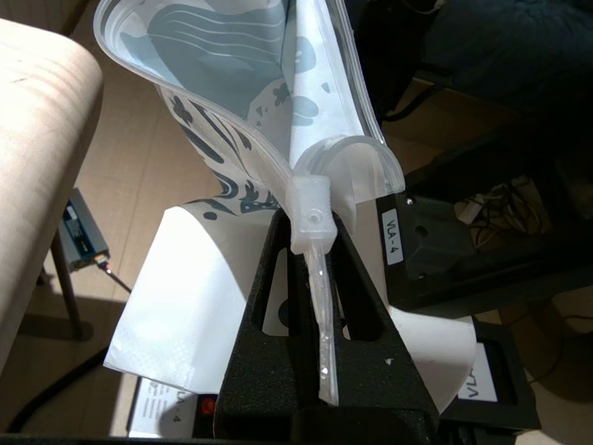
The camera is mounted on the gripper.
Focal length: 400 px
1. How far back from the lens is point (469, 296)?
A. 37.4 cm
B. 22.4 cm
B.
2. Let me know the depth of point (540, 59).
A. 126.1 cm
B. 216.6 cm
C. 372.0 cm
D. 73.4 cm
A.
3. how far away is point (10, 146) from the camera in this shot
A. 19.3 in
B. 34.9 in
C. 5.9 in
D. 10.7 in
D.
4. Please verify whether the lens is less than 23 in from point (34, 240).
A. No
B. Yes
B.
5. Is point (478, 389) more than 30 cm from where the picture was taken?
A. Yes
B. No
A.
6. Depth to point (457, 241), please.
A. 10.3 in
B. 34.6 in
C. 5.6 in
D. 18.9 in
A.
